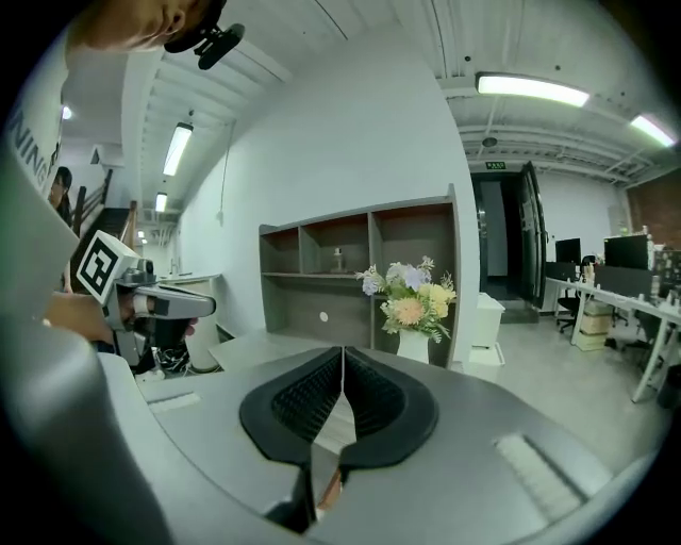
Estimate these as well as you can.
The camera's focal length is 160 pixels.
viewer distance to the surface at x=280, y=320: 0.859 metres
the surface at x=211, y=353 to the surface at x=280, y=320 dist: 0.398 metres
the surface at x=431, y=266 to the surface at x=388, y=280 straight line: 0.118 metres
